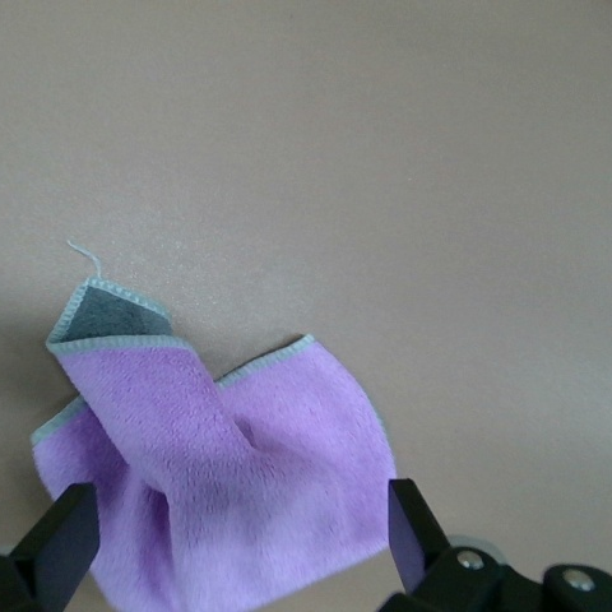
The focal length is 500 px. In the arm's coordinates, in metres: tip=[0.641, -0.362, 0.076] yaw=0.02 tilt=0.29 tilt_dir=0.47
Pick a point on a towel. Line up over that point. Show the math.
Towel: pixel (217, 485)
Where the gripper would land: (218, 445)
Gap right in the image ~ 0.000 m
Gap up in the image ~ -0.018 m
Image right, in the arm's axes = (cos(yaw), sin(yaw)) = (cos(0.02), sin(0.02)) = (1.000, 0.020)
Image up, in the arm's axes = (-sin(yaw), cos(yaw)) = (-0.020, 1.000)
Move = gap right * image right + gap up * image up = 0.000 * (1.000, 0.020) + (-0.018) * (-0.020, 1.000) = (0.000, -0.018) m
Target = tip + move = (0.641, -0.362) + (0.000, -0.018) = (0.641, -0.380) m
Distance to move = sqrt(0.000**2 + (-0.018)**2) = 0.018 m
Lined up before moving (within 0.02 m)? 0.018 < 0.02, so yes
